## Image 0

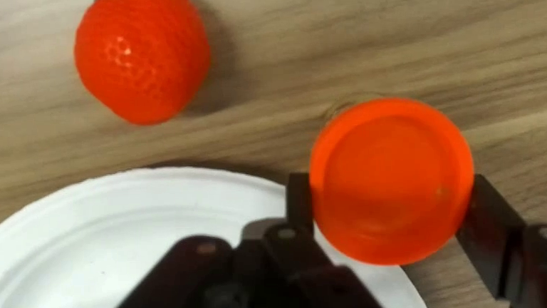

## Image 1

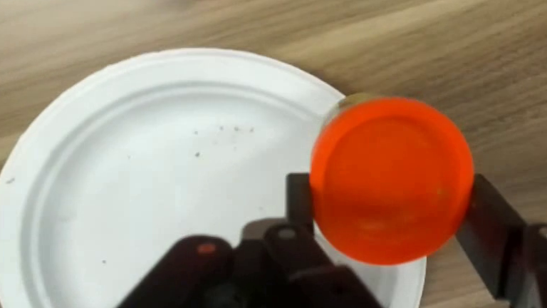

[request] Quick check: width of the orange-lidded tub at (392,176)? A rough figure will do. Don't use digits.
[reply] forty-nine millimetres
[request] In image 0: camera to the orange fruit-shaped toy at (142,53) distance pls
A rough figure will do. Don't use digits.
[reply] one hundred fifty-eight millimetres
